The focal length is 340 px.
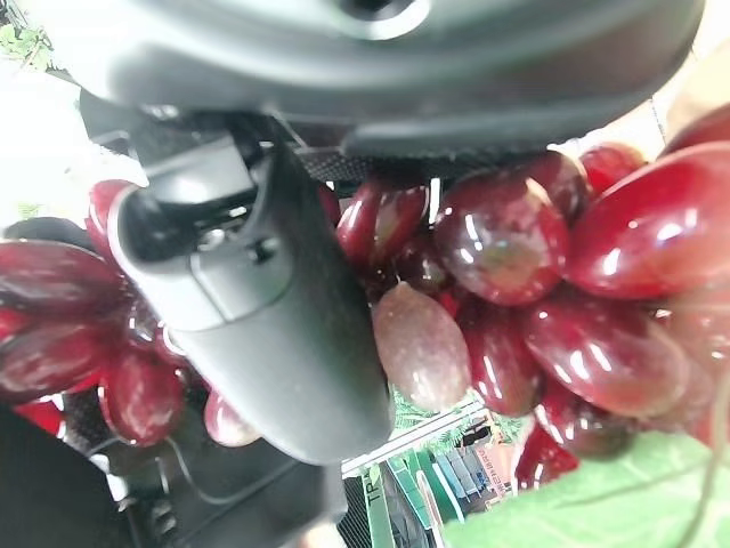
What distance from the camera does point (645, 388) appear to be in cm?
7.2

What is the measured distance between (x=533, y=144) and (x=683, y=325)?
0.187 ft

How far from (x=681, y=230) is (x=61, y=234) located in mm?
149

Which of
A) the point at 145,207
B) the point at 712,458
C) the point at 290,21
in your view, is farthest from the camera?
the point at 712,458

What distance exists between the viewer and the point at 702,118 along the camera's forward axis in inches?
2.98

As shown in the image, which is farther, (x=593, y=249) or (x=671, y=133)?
(x=671, y=133)

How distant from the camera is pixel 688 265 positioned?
0.212 feet

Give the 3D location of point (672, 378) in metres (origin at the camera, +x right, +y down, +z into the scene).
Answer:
(0.067, 0.020, 0.074)

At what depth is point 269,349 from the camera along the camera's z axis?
0.234 ft

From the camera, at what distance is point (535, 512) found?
110 millimetres

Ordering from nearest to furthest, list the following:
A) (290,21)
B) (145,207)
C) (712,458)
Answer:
(290,21) < (145,207) < (712,458)

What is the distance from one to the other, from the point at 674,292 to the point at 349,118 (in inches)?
2.98

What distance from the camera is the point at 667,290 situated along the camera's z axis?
0.071m

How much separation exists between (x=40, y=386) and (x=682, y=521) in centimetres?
17.0

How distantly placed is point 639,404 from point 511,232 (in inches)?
1.84

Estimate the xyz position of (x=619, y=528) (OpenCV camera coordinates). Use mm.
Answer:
(72, 68, 95)

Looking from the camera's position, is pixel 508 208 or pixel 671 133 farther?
pixel 671 133

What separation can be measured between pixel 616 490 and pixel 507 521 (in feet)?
0.118

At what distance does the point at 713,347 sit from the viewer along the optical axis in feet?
0.276

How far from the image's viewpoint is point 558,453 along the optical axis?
0.367ft

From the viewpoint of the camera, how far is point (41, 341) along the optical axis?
83 mm

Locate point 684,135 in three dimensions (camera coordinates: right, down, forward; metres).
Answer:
(0.071, -0.033, 0.075)

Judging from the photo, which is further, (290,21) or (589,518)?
(589,518)
